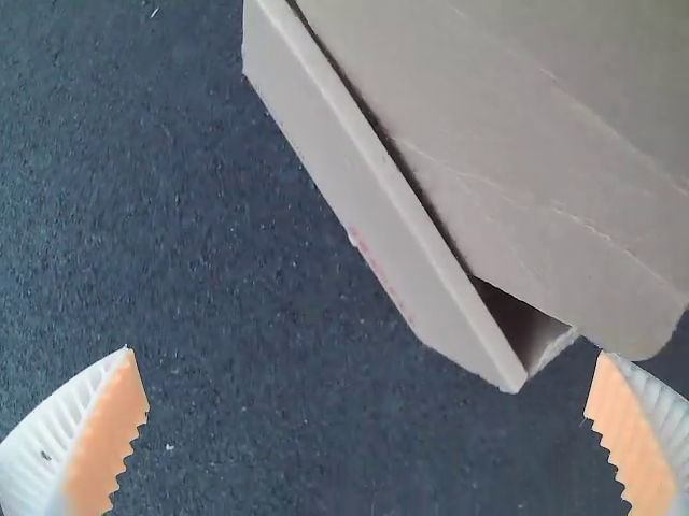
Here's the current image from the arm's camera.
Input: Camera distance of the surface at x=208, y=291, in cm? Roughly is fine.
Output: 22 centimetres
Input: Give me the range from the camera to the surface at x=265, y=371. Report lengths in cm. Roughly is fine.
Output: 22 centimetres
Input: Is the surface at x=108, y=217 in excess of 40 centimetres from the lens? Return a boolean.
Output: false
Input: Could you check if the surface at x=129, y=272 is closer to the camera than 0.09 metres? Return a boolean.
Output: false
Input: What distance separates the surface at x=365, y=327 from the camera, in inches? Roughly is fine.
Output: 9 inches
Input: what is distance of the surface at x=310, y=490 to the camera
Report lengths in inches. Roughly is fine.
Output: 9 inches
